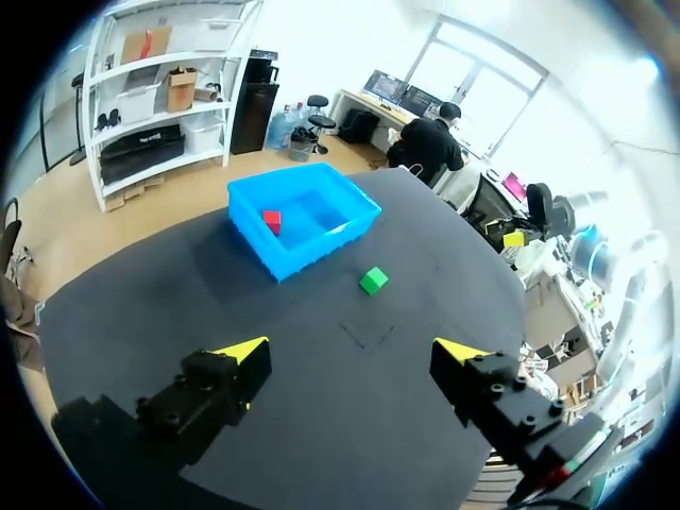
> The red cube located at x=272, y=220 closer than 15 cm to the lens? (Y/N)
N
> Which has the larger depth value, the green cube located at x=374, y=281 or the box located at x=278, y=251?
green cube
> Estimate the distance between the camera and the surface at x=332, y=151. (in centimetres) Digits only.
234.9
